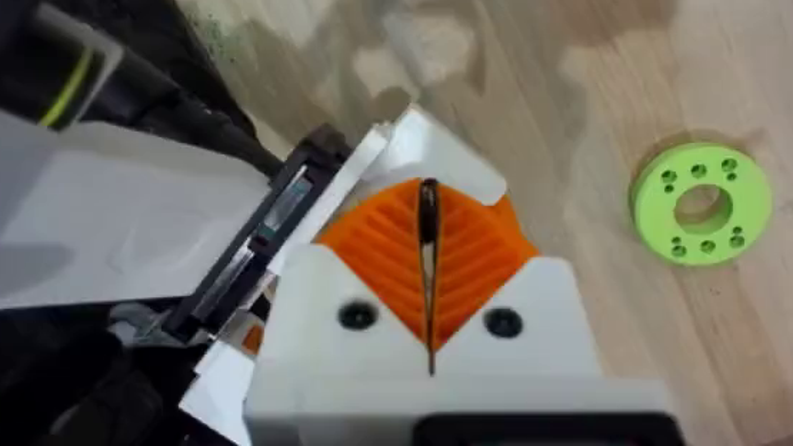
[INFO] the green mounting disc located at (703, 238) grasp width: 4 inches
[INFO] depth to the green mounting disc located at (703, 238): 14 inches
